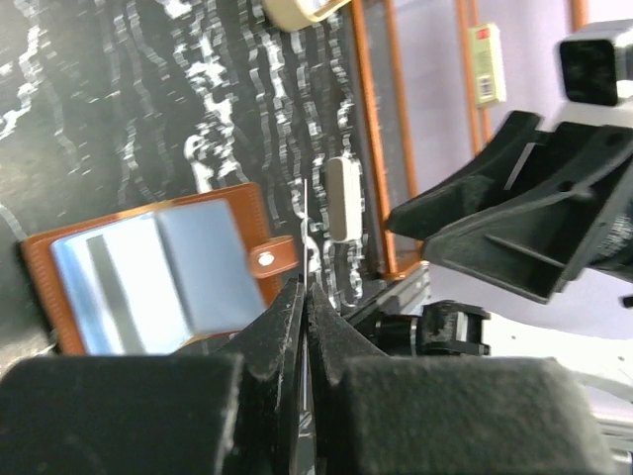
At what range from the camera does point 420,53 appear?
726mm

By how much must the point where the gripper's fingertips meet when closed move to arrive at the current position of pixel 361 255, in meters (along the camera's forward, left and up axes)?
(0.412, -0.077, -0.003)

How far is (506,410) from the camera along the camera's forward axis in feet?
0.10

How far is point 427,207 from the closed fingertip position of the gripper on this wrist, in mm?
123

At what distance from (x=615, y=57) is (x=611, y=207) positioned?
87 mm

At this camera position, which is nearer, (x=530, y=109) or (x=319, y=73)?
(x=319, y=73)

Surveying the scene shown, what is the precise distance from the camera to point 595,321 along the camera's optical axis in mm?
679

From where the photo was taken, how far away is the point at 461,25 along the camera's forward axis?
525 mm

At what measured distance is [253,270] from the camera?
0.816 feet

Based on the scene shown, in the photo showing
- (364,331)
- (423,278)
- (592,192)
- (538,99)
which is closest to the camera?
(592,192)

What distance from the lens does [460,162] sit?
28.51 inches

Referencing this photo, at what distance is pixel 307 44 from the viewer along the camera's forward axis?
0.47m

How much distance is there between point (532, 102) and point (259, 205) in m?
0.63

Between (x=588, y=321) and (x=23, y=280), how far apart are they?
0.82 metres

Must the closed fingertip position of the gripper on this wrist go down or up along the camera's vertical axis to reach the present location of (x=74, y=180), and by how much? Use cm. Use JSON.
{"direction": "up", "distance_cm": 5.4}

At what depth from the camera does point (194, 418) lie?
0.101ft

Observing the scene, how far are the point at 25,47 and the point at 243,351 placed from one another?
0.751 feet

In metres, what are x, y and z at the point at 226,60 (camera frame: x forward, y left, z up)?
(0.346, 0.074, 0.161)

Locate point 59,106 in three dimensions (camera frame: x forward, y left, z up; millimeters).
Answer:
(221, 144, 77)

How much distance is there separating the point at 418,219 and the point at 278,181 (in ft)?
0.63

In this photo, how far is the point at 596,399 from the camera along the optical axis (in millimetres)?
671

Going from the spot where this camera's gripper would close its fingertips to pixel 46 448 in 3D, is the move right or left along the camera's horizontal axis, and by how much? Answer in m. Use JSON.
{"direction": "left", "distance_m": 0.018}

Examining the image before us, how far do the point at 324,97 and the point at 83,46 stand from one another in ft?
1.04

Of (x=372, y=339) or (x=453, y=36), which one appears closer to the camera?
(x=372, y=339)

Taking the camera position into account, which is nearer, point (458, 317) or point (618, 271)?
point (618, 271)

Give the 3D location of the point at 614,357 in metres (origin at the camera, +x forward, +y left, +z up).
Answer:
(0.453, -0.361, -0.139)

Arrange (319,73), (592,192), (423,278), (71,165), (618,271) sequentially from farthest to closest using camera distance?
(423,278) → (319,73) → (618,271) → (71,165) → (592,192)
